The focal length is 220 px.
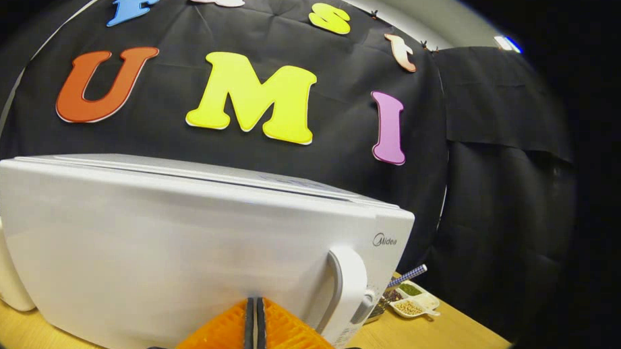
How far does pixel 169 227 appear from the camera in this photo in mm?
88

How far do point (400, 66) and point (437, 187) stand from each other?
0.630m

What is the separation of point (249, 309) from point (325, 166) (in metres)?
0.515

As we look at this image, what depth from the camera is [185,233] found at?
0.092m

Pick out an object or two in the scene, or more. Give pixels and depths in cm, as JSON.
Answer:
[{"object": "microwave door", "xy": [158, 261], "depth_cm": 8.5}]

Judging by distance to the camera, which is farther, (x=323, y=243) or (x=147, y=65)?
(x=147, y=65)

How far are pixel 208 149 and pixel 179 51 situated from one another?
1.159 feet

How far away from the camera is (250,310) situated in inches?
3.83

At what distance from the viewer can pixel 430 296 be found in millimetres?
381

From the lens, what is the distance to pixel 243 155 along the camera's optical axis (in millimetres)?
506

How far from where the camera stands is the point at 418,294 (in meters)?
0.386

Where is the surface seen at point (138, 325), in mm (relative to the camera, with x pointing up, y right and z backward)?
(-119, -115, -74)

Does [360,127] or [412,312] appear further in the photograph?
[360,127]

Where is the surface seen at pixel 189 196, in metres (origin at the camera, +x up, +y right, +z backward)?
(-0.011, -0.059, -0.093)

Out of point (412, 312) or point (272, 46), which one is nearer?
point (412, 312)

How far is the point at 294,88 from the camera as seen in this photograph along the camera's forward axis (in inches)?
22.67

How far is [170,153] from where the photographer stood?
423 mm

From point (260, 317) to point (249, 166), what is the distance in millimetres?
452
